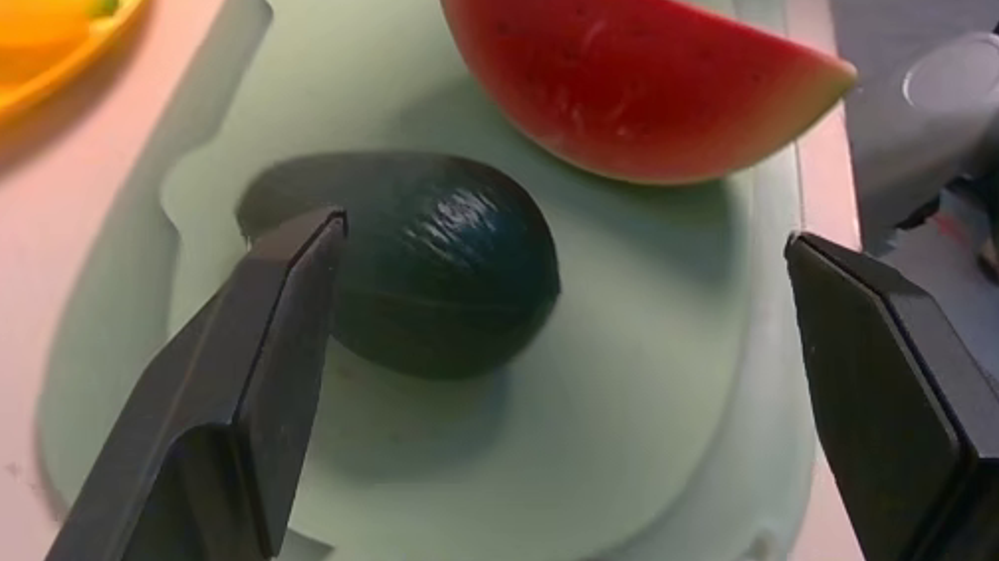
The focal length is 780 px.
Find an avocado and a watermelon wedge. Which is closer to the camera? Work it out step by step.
Avocado: pixel (450, 262), depth ≈ 17.3 cm
Watermelon wedge: pixel (641, 86), depth ≈ 21.9 cm
Compare the depths: 17.3 < 21.9
Closer to the camera: avocado
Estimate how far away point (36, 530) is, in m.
0.195
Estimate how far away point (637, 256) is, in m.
0.244
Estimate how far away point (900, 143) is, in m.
0.517
